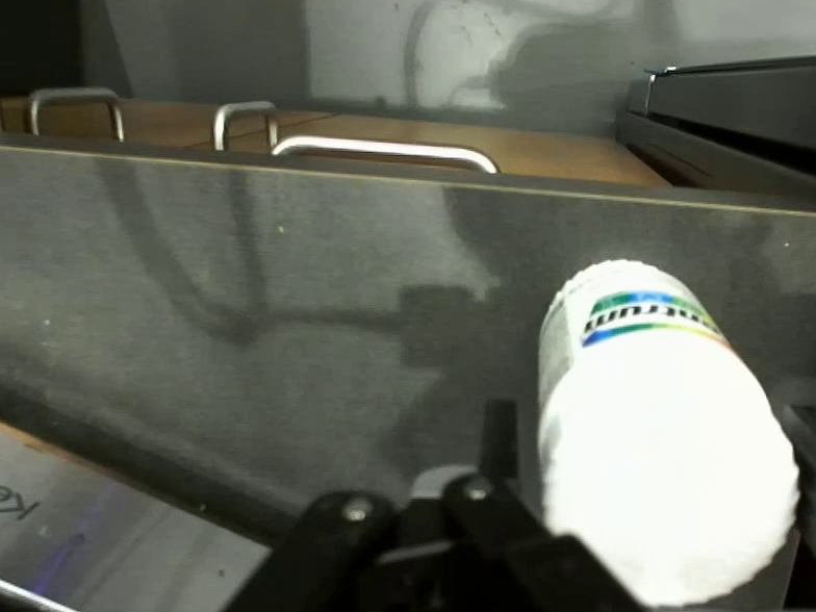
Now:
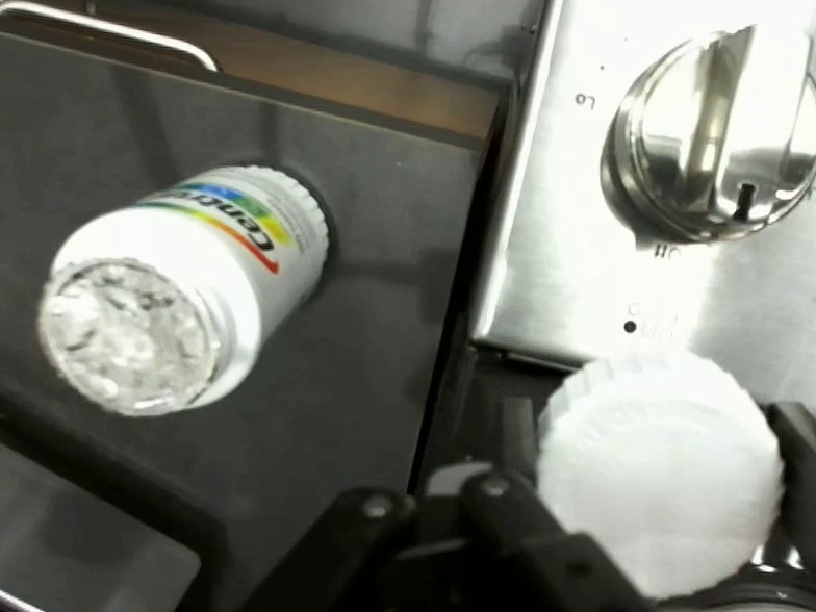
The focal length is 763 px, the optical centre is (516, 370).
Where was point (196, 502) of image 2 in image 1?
out of view
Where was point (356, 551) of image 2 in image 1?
on the gripper
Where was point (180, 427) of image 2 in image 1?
hidden
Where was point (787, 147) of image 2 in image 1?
out of view
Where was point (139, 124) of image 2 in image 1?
[509, 244]
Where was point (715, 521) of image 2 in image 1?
out of view
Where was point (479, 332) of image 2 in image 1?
out of view
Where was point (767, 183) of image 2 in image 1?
out of view
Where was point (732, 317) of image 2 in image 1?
out of view
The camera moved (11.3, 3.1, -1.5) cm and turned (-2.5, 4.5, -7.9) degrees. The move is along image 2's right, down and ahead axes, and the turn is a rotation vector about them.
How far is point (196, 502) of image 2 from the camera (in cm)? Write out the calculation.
Same point in image 1: out of view, so can't triangulate
Depth ≈ 32.1 cm
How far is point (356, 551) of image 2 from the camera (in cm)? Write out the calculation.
Same point in image 1: it moves with the camera, so can't triangulate
Depth ≈ 10.6 cm
